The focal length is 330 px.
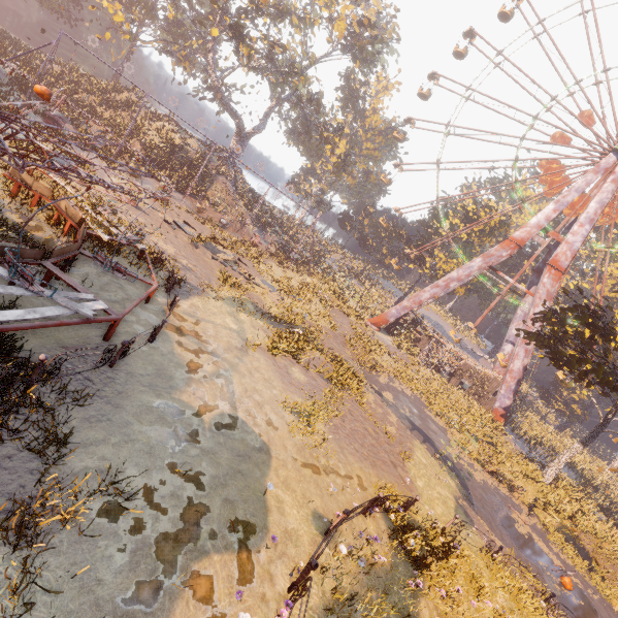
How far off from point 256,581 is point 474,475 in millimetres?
17798

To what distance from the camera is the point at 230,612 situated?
602cm

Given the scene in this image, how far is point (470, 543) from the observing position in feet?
40.5

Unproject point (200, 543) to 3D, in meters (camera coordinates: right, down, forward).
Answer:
(-2.16, 4.65, 6.69)

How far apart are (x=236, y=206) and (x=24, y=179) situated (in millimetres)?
26008

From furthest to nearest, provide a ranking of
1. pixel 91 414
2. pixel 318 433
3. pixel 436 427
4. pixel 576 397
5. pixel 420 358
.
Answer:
pixel 576 397 > pixel 420 358 > pixel 436 427 > pixel 318 433 > pixel 91 414

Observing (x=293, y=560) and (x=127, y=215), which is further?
(x=127, y=215)

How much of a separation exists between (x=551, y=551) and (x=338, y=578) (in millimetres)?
17051

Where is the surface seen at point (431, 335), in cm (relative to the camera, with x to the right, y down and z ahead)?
(1370, 295, 3704)

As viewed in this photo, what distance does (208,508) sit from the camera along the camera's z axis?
740cm

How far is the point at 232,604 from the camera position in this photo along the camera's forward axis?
20.2 ft

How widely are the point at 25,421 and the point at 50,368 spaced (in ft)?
3.71

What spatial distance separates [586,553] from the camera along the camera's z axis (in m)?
19.5

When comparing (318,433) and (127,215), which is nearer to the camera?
(318,433)

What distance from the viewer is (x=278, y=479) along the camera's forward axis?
30.7ft

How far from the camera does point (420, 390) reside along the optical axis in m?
28.1

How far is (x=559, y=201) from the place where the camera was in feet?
104

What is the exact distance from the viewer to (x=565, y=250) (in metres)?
31.1

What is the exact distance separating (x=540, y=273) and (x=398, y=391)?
80.7 ft

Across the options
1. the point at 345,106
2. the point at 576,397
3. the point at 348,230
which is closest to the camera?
the point at 576,397

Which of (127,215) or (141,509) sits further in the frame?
(127,215)

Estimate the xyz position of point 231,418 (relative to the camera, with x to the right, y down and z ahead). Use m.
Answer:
(-2.38, 3.34, 10.21)

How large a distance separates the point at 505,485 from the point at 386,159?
58566 millimetres
